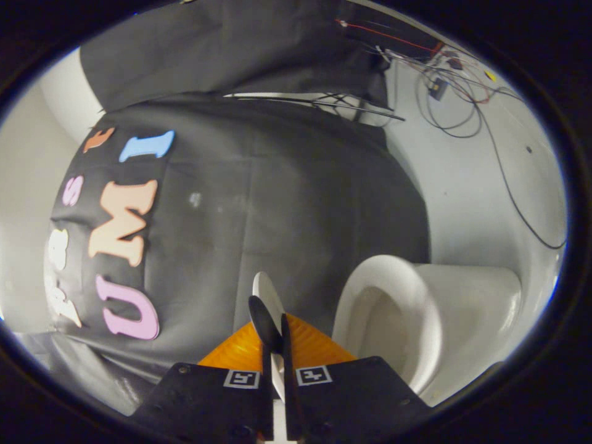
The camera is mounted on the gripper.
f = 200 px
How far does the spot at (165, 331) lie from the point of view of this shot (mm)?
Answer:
That's 483 mm.
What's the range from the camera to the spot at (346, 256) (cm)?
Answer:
Around 58 cm.
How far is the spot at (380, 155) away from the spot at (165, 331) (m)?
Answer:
roughly 1.13 m
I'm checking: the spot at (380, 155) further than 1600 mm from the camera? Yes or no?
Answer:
No
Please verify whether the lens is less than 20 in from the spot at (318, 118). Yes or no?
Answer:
No
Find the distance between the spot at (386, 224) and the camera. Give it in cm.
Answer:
Approximately 61 cm.
